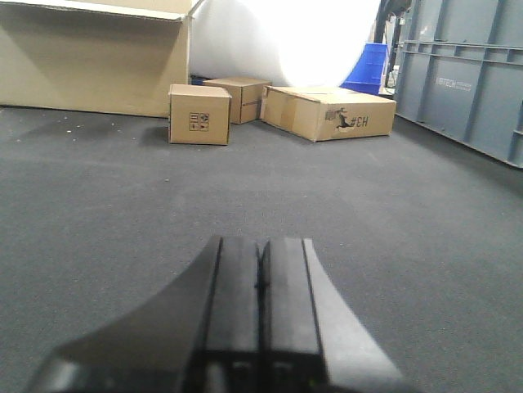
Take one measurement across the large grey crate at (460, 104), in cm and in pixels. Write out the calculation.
Physical span ≈ 22.1 cm
Edges: (458, 141), (464, 44)
Apparent span = √((464 − 458)² + (141 − 44)²) = 97 px
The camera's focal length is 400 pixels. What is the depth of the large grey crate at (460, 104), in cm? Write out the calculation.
Depth = focal length × physical span / apparent span = 400 × 22.1 / 97 = 91.1 cm
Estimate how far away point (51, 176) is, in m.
0.568
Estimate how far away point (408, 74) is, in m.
1.185
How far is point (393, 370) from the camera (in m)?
0.069
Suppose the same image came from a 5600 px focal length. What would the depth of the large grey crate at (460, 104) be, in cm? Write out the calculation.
Depth = focal length × physical span / apparent span = 5600 × 22.1 / 97 = 1275.9 cm
